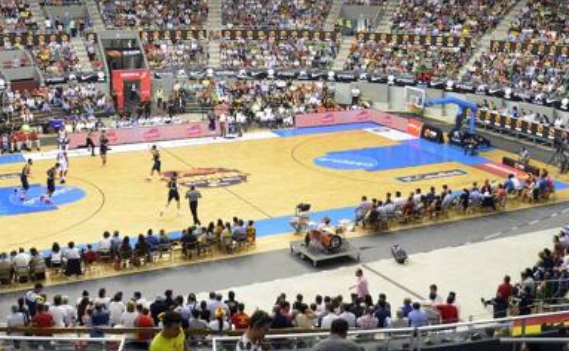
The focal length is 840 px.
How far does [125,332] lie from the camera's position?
1313cm

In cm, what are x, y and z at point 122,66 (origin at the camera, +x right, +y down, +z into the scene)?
(-1052, -710, 5357)

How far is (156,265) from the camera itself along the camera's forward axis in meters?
25.4

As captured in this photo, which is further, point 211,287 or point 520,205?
point 520,205

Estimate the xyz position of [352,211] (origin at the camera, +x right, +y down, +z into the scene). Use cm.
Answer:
(248, 132, 3086)

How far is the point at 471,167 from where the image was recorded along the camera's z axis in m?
37.9

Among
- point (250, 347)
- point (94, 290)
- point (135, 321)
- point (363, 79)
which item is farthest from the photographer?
point (363, 79)

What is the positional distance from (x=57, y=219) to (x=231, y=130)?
16.6m

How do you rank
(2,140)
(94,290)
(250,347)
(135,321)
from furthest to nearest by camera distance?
(2,140) → (94,290) → (135,321) → (250,347)

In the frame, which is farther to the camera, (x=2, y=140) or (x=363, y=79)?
(x=363, y=79)

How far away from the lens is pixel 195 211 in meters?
28.4

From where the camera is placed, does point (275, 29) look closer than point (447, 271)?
No

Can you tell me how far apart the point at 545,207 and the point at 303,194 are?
29.6ft

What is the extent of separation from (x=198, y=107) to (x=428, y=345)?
3785cm

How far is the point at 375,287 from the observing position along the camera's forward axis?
77.8ft

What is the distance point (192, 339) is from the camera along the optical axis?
14.2 m

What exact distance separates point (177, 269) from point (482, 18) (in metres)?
38.6

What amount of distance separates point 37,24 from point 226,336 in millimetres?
47052

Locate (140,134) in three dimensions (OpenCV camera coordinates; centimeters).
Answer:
(-757, -214, 4345)

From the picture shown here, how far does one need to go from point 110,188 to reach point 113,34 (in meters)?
24.3

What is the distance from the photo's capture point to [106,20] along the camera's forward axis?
57.8m

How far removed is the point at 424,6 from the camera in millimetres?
60412

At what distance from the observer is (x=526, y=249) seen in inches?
1057
